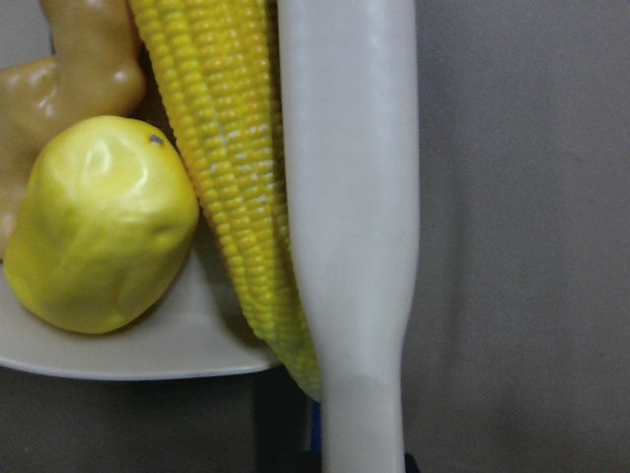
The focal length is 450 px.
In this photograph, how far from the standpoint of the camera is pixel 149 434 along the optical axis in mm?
231

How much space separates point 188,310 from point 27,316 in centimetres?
6.1

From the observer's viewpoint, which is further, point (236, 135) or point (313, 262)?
point (236, 135)

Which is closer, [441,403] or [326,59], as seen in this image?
[326,59]

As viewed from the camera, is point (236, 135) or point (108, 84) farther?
point (108, 84)

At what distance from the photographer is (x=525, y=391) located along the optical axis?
0.219 m

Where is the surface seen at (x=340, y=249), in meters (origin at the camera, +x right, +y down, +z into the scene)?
(0.006, 0.004, 0.119)

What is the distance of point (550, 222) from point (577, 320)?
49 mm

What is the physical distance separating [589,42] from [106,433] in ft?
0.960

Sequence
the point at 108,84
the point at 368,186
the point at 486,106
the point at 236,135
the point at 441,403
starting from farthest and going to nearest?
the point at 441,403 → the point at 486,106 → the point at 108,84 → the point at 236,135 → the point at 368,186

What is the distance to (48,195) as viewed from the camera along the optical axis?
0.467ft

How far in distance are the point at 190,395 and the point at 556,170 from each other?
203 mm

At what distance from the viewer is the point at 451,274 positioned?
212 mm

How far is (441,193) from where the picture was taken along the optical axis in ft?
0.680

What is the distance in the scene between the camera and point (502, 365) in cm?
21.7

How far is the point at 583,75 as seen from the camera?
19.7 cm

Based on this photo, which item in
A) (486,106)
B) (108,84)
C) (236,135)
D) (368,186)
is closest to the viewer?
(368,186)

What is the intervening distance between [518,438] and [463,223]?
0.110m

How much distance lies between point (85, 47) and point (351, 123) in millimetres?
106

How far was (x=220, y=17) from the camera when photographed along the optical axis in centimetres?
13.8

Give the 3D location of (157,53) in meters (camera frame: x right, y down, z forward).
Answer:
(-0.050, -0.058, 0.144)

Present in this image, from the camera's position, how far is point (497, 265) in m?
0.211

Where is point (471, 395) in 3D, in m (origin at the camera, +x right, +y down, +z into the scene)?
(0.075, 0.078, 0.220)
